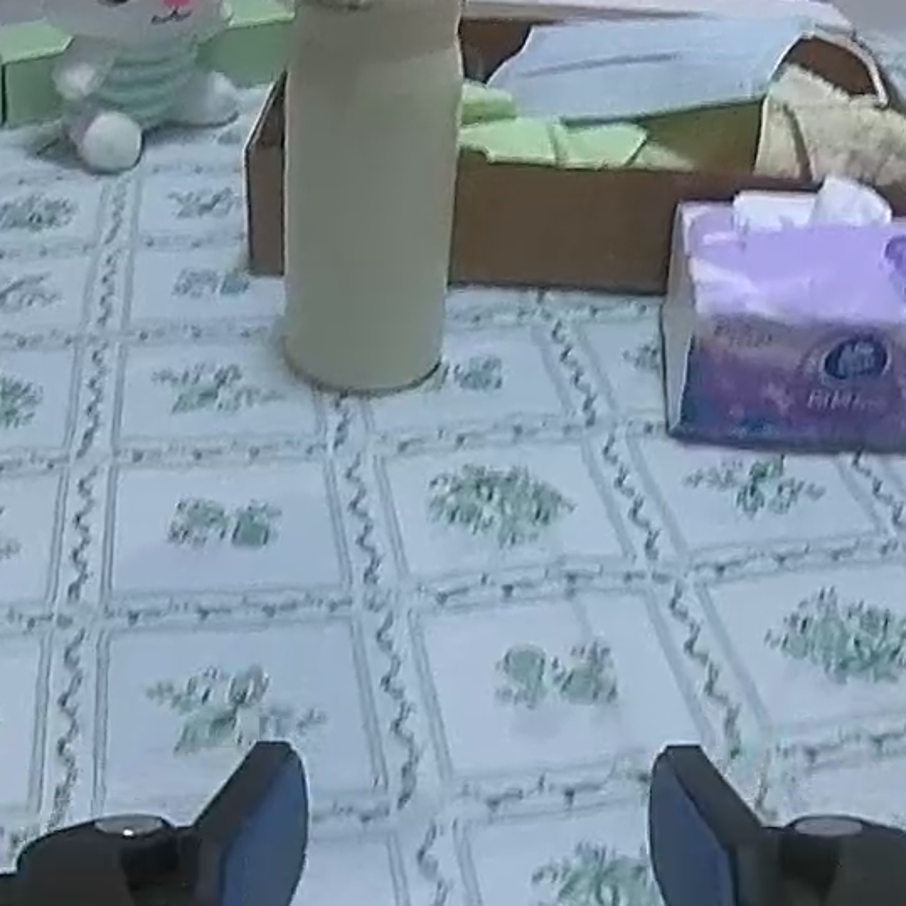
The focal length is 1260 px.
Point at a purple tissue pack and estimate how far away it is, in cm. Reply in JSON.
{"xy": [842, 335], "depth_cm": 46.7}
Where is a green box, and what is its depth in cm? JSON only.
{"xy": [34, 66], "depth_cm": 70.3}
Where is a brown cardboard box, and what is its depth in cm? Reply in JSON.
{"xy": [564, 226], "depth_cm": 56.0}
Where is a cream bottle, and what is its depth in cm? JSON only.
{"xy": [371, 159], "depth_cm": 45.7}
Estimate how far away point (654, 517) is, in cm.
45.9
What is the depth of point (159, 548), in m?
0.429
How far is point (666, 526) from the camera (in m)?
0.455
